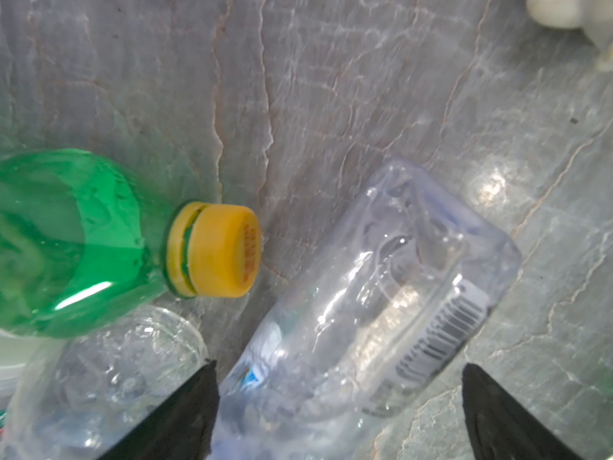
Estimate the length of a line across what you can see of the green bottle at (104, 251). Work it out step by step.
Actual size ≈ 5.5 cm
Edges: (104, 157), (104, 324)
Apparent size = 324 − 157 = 167 px
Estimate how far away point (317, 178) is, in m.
0.114
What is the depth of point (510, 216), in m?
0.110
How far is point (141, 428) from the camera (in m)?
0.066
